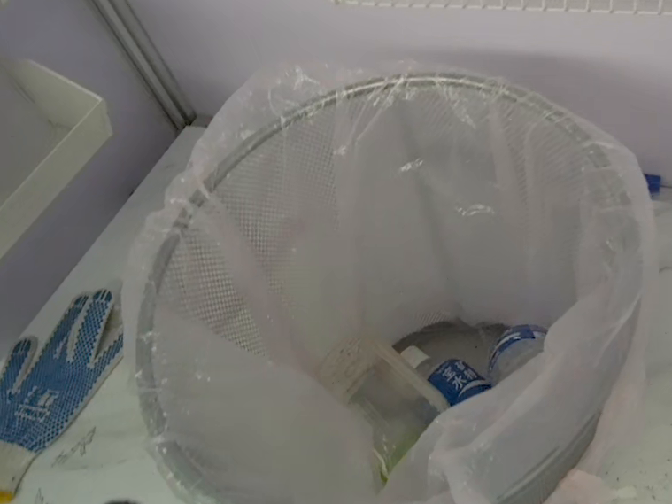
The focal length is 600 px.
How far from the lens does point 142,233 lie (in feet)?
1.209

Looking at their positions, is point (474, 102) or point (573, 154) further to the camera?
point (474, 102)

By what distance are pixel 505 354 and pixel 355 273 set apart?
14.9 cm

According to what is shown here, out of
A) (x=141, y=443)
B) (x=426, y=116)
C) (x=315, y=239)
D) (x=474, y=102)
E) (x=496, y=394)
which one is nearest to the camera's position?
(x=496, y=394)

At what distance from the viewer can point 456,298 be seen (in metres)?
0.541

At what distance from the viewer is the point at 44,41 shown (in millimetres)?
777

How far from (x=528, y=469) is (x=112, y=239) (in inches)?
28.09

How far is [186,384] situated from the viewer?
31.2 cm

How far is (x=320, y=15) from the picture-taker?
0.665 meters

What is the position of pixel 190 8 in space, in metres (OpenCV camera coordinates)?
(-0.179, -0.292, 0.766)

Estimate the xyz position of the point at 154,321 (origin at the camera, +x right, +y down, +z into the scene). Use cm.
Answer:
(-9.3, 3.2, 34.1)

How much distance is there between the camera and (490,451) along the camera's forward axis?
0.228 m

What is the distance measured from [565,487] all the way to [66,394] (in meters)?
0.587

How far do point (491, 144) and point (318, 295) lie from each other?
0.605ft

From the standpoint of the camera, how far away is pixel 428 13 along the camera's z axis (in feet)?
1.927

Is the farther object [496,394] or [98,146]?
[98,146]

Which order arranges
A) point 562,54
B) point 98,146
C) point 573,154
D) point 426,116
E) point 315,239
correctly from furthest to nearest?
point 98,146 > point 562,54 > point 315,239 > point 426,116 > point 573,154

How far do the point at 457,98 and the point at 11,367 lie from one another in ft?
2.029

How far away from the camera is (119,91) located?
882 millimetres

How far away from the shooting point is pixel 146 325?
33.8cm

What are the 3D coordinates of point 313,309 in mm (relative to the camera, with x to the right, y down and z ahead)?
(-14, 40, 484)

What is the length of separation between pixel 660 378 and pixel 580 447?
310mm
